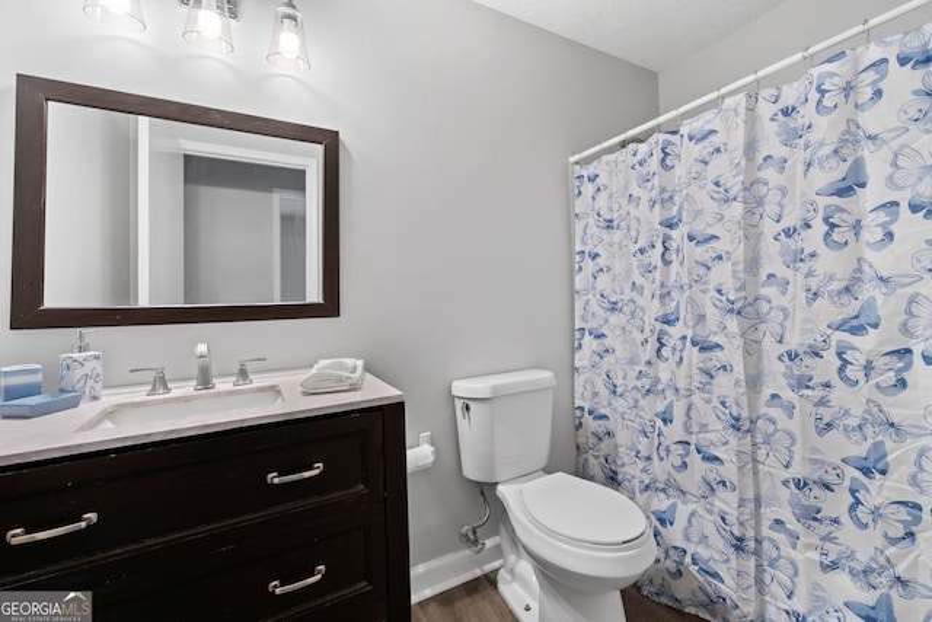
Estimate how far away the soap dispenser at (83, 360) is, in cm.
107.6
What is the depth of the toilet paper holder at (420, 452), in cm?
158.3
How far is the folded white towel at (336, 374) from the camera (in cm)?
114.2
